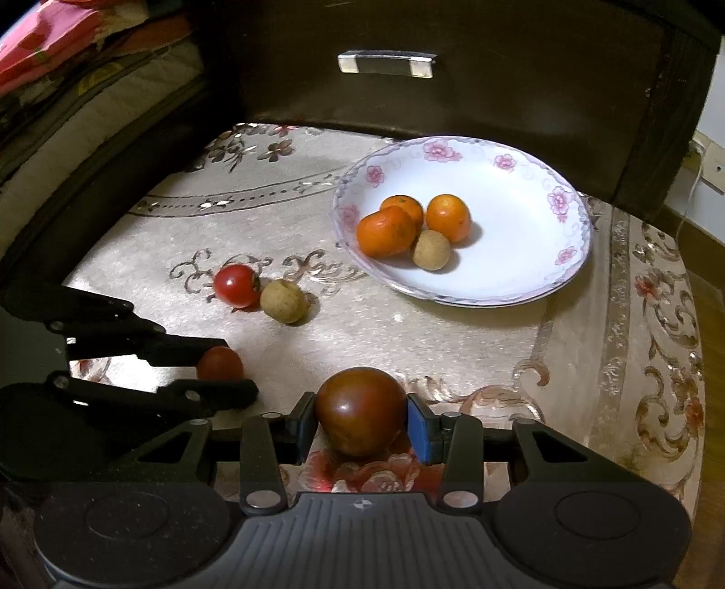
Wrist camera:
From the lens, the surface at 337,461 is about 159 mm away.
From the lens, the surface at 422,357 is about 186 mm away.
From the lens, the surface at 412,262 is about 208 mm away.
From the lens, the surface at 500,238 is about 218 mm away.
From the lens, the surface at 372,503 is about 56 mm away.
